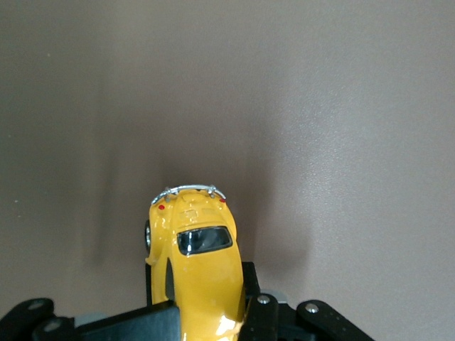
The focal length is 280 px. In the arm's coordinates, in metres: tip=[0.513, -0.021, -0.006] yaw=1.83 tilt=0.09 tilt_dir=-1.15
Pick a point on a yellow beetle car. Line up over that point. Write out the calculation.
Yellow beetle car: at (193, 258)
Where the gripper would land: (212, 277)
Gap right in the image ≈ -0.002 m
Gap up in the image ≈ 0.028 m
Image right, in the arm's axes = (cos(yaw), sin(yaw)) = (cos(1.83), sin(1.83)) = (-0.256, 0.967)
Image up, in the arm's axes = (-sin(yaw), cos(yaw)) = (-0.967, -0.256)
Move = gap right × image right + gap up × image up = -0.002 × (-0.256, 0.967) + 0.028 × (-0.967, -0.256) = (-0.027, -0.009) m
New position = tip + move = (0.513, -0.021) + (-0.027, -0.009) = (0.486, -0.030) m
Distance to move = √((-0.027)² + (-0.009)²) = 0.028 m
Already lined up (within 0.02 m)? 0.028 ≥ 0.02, so no
